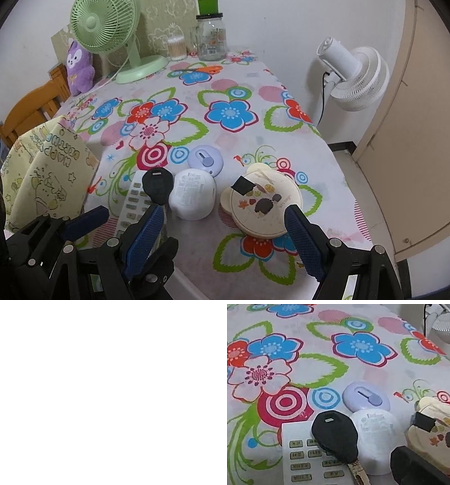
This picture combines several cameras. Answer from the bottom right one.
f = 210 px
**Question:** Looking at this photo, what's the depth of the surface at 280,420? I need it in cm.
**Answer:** 17.6 centimeters

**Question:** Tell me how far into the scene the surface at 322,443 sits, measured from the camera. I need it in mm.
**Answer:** 130 millimeters

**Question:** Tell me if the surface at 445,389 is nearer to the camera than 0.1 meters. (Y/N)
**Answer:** N

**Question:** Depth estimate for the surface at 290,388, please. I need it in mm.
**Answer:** 204 millimeters

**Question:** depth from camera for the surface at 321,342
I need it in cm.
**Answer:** 26.9 centimeters

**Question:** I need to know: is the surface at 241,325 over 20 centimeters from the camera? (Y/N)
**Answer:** Y

